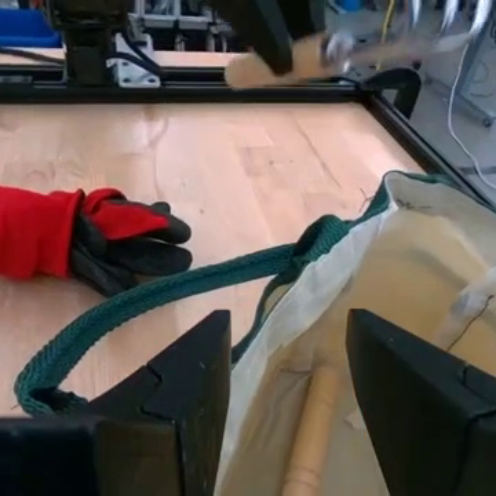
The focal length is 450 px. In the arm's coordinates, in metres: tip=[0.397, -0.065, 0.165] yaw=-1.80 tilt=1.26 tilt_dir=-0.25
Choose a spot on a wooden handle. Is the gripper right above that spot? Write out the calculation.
Wooden handle: at (310, 415)
Spot straight below the gripper: below the picture
Error right in the picture: about 0.039 m
Error up in the picture: about 0.069 m
Picture right, in the arm's axes = (cos(yaw), sin(yaw)) = (cos(-1.80), sin(-1.80)) = (-0.227, -0.974)
Picture up, in the arm's axes = (-sin(yaw), cos(yaw)) = (0.974, -0.227)
Move = error right * picture right + error up * picture up = 0.039 * (-0.227, -0.974) + 0.069 * (0.974, -0.227) = (0.058, -0.054) m
Goal = tip + move = (0.397, -0.065) + (0.058, -0.054) = (0.455, -0.119) m
Distance to move = sqrt(0.058^2 + (-0.054)^2) = 0.079 m
Lined up (within 0.02 m)? 0.079 >= 0.02, so no
